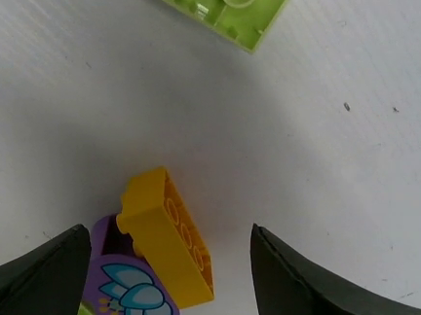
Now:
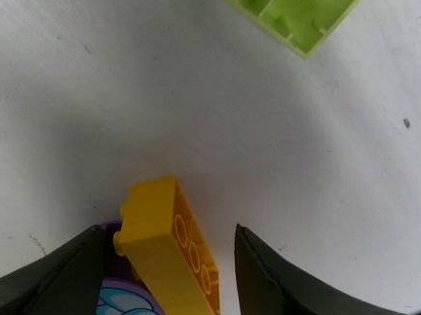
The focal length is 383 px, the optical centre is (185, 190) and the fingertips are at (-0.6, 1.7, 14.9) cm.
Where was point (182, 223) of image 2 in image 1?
[174, 207]
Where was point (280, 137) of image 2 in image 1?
[247, 126]
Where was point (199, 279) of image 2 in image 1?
[193, 256]
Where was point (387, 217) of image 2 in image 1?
[348, 192]
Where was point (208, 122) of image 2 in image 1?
[187, 118]
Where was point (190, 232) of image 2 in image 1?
[182, 217]
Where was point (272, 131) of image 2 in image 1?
[240, 121]
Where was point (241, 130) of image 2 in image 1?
[215, 122]
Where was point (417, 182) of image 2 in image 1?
[366, 158]
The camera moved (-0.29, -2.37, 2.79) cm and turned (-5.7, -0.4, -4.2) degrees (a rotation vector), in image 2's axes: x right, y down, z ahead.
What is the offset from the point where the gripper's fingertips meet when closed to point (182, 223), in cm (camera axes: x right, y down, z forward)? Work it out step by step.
Match in image 1: (174, 207)
Lens distortion: small
With the camera's turn undone = (174, 207) rotated by (5.7, 0.4, 4.2) degrees = (177, 168)
Disparity in y = 168 − 223 = -55 px
Pixels from centre = 168 − 190 = -22 px
Depth = (focal length × move down − pixels from centre × move ahead) / disparity = (383 × (-2.37) − (-22) × 2.79) / (-55) = (-907.71 − (-61.38)) / (-55) = -846.33 / (-55) = 15.4 cm
Right of the camera = (x − centre x) × depth / focal length = (182 − 185) × 15.4 / 383 = -0.1 cm
Down from the camera = (y − centre y) × depth / focal length = (223 − 190) × 15.4 / 383 = 1.3 cm
From the fingertips = (right, down, depth) − fingertips = (-0.1, 1.3, 15.4) − (-0.6, 1.7, 14.9) = (0.5, -0.4, 0.5) cm
Would the fingertips close on that exact spot? maybe
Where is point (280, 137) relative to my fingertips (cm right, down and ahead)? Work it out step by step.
Match in image 1: (247, 126)
Lens distortion: small
With the camera's turn undone = (247, 126) rotated by (5.7, 0.4, 4.2) degrees = (257, 91)
Disparity in y = 91 − 137 = -46 px
Pixels from centre = 91 − 190 = -99 px
Depth = (focal length × move down − pixels from centre × move ahead) / disparity = (383 × (-2.37) − (-99) × 2.79) / (-46) = (-907.71 − (-276.21)) / (-46) = -631.5 / (-46) = 13.7 cm
Right of the camera = (x − centre x) × depth / focal length = (280 − 185) × 13.7 / 383 = 3.4 cm
Down from the camera = (y − centre y) × depth / focal length = (137 − 190) × 13.7 / 383 = -1.9 cm
From the fingertips = (right, down, depth) − fingertips = (3.4, -1.9, 13.7) − (-0.6, 1.7, 14.9) = (4.0, -3.6, -1.2) cm
Would the fingertips close on that exact spot? no
